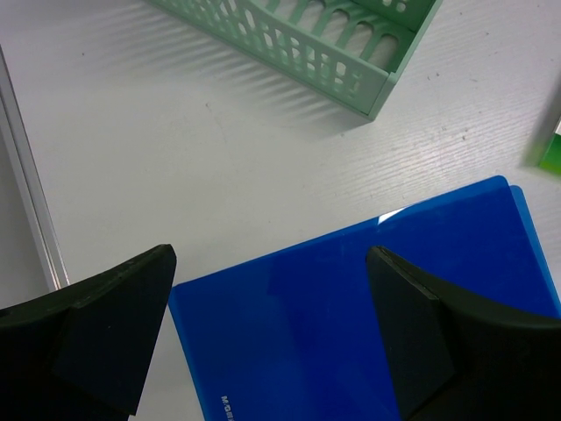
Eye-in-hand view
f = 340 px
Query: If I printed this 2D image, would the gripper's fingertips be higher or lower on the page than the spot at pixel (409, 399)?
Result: Higher.
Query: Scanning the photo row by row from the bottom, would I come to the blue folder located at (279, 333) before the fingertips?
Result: Yes.
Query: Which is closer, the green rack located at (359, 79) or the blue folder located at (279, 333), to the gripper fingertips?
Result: The green rack.
